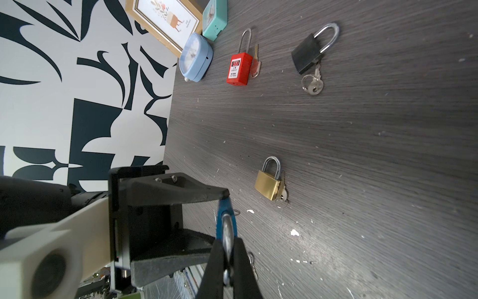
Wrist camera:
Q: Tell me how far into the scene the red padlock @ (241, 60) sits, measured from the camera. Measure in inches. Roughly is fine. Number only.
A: 11
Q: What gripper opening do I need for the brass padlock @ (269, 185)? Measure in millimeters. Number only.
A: 36
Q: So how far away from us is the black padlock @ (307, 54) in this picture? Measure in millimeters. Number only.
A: 192
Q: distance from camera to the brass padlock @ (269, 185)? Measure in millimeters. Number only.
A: 223
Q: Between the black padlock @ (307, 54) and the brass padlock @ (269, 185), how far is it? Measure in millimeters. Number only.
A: 155
